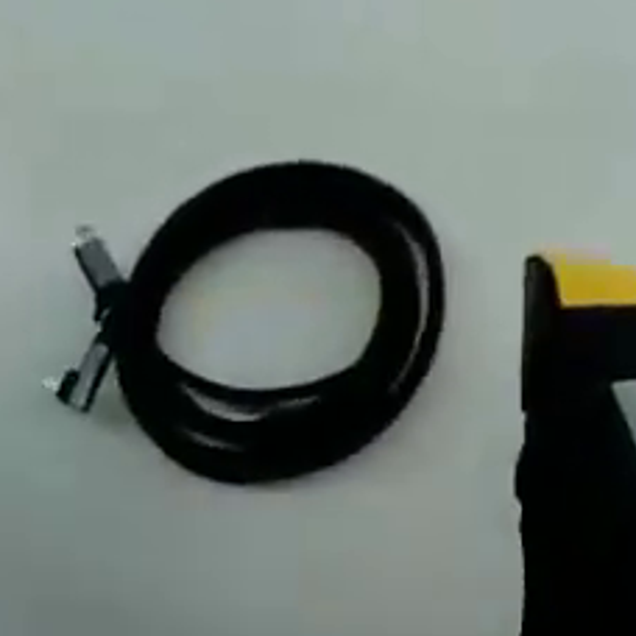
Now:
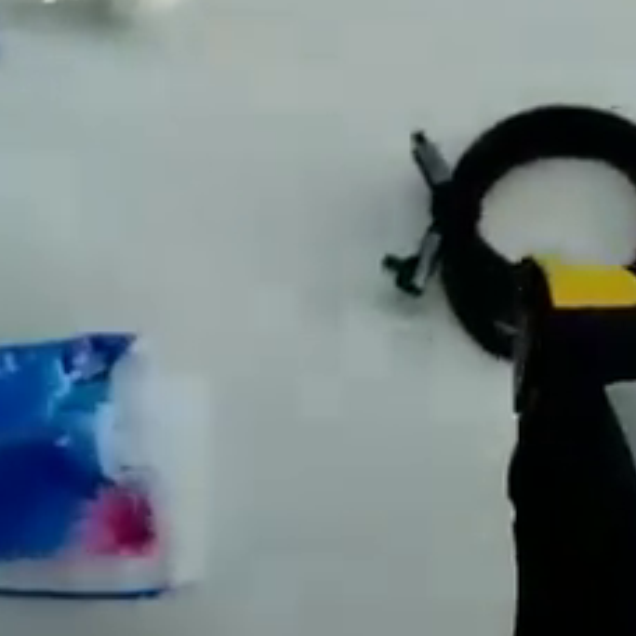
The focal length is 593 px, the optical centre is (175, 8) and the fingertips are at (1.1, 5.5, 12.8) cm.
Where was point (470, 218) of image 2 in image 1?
[150, 320]
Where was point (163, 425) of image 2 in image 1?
out of view
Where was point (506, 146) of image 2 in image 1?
[199, 226]
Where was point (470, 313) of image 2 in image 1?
[152, 427]
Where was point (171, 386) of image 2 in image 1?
out of view
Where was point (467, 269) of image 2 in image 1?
[137, 381]
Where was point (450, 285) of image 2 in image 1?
[131, 395]
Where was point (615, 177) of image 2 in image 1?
[340, 246]
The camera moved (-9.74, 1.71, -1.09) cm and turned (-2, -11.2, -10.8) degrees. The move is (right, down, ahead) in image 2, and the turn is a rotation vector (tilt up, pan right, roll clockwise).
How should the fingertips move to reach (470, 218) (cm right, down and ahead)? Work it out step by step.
Same point in image 1: (150, 320)
Lens distortion: too large to triangulate
Estimated depth ~ 17.2 cm
Right of the camera ~ 9.9 cm
Down from the camera ~ 7.0 cm
From the fingertips = (right, down, depth) - fingertips = (9.9, 7.0, 17.2) - (1.1, 5.5, 12.8) = (8.8, 1.5, 4.4) cm
If I closed now, would that point be between the fingertips? no
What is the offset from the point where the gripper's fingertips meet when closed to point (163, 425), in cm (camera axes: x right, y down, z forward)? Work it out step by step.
Same point in image 1: out of view, so can't triangulate
Estimated depth ~ 16.6 cm
Right of the camera ~ -0.4 cm
Down from the camera ~ 14.3 cm
From the fingertips = (right, down, depth) - fingertips = (-0.4, 14.3, 16.6) - (1.1, 5.5, 12.8) = (-1.5, 8.8, 3.8) cm
If I closed now, would that point be between the fingertips? no
